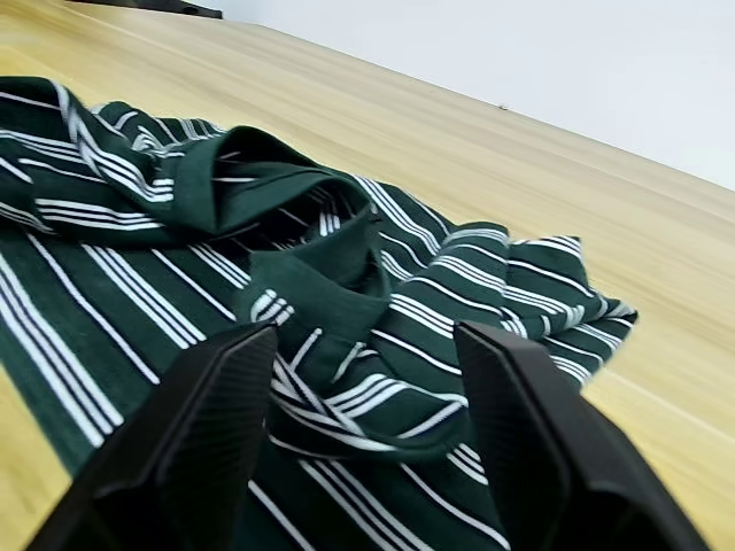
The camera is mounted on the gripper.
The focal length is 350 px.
Comparing the surface at x=378, y=343 with the surface at x=609, y=246, the object at greater depth is the surface at x=609, y=246.
The estimated distance from the surface at x=400, y=312 to the surface at x=378, y=343 is 1.6 cm.
The surface at x=40, y=107 is at a depth of 13.5 cm.
